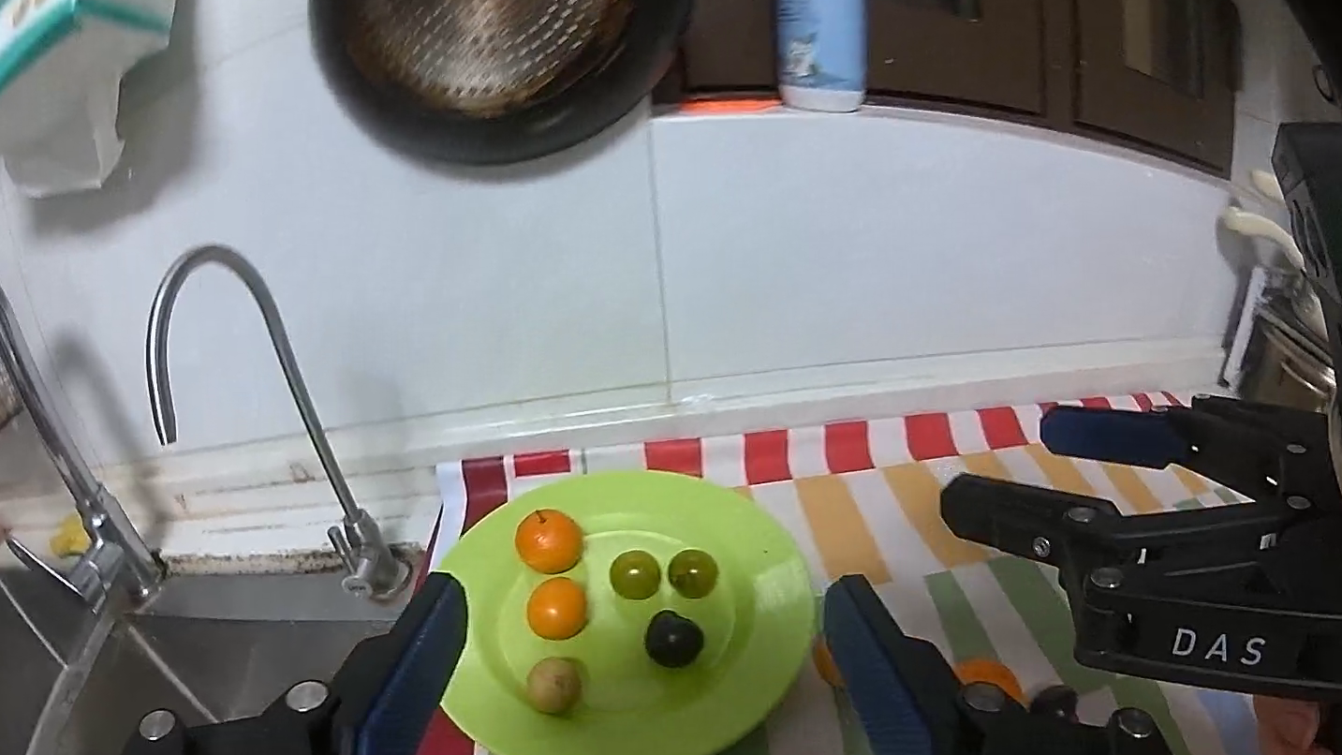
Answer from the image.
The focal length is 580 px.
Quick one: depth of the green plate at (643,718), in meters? Roughly 0.252 meters from the viewpoint.
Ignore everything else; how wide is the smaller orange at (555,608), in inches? About 1.3 inches.
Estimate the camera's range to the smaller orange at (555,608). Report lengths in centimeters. Maybe 28.9 centimeters.
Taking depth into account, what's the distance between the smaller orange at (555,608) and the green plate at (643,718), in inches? Estimated: 2.9 inches.
